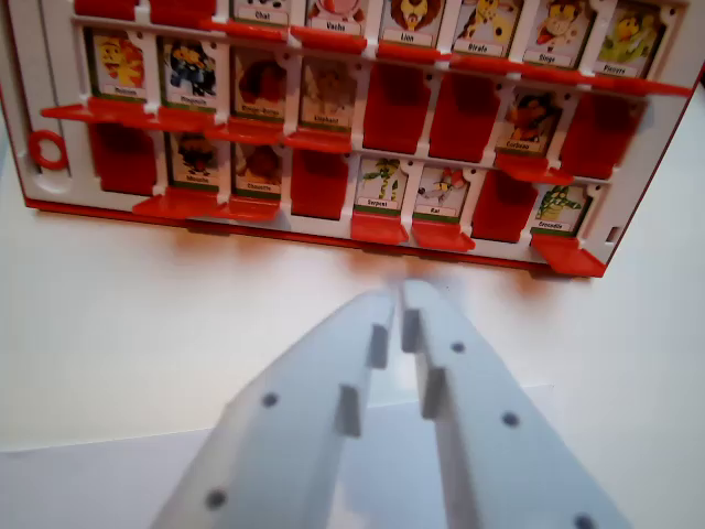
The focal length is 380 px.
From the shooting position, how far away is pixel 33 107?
6.85 inches

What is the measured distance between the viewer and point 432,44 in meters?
0.17

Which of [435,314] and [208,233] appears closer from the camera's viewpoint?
[435,314]

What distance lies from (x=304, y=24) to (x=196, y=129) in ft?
0.21

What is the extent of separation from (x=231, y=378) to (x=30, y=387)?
0.301 feet

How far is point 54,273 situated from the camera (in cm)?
19.5

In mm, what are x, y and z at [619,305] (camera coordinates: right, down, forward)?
(150, 30, 219)

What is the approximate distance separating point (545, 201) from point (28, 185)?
0.862ft

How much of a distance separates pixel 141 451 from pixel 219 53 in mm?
180

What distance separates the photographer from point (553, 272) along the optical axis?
221 mm

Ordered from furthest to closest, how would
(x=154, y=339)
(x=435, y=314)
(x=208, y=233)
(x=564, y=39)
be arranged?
1. (x=208, y=233)
2. (x=154, y=339)
3. (x=564, y=39)
4. (x=435, y=314)

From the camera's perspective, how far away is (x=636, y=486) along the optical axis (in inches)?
7.32

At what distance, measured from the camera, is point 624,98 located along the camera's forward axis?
0.17 meters

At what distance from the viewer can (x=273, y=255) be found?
8.27 inches

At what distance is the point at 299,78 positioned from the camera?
0.554 feet

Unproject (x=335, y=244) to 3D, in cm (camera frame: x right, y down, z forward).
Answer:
(-1.2, -0.5, 21.0)

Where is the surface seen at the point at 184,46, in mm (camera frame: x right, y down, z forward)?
(-75, -90, 167)

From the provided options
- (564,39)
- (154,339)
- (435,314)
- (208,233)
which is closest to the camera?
(435,314)

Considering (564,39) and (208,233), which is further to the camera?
(208,233)

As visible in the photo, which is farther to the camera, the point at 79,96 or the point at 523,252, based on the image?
the point at 523,252

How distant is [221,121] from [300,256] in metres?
0.08

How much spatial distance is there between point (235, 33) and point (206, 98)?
0.114 ft

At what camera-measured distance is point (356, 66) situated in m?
0.17
